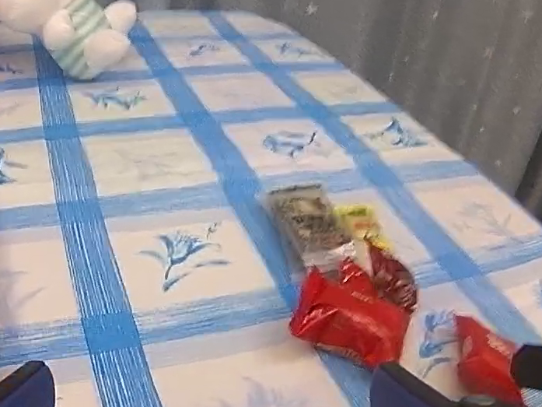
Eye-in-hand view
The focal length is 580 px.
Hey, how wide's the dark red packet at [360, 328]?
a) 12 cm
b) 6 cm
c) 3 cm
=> c
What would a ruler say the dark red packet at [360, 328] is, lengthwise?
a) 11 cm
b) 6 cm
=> b
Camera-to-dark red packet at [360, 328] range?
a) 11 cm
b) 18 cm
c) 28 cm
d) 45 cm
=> c
